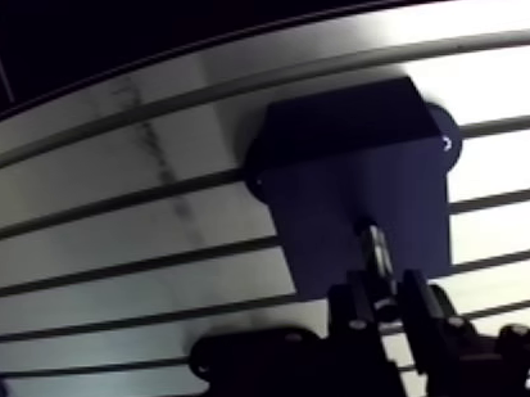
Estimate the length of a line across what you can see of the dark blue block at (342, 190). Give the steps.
Actual size ≈ 7.5 cm
Edge pixels: (266, 204), (449, 171)
Size in pixels = sqrt((449 - 266)^2 + (204 - 171)^2) = 186 px
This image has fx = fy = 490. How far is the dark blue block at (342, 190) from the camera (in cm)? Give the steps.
Depth = focal length * actual size / size in pixels = 490 * 7.5 / 186 = 19.8 cm
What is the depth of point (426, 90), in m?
0.240
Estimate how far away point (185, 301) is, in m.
0.335
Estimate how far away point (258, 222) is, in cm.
29.3
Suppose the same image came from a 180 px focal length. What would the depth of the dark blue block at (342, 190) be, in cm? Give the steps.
Depth = focal length * actual size / size in pixels = 180 * 7.5 / 186 = 7.3 cm
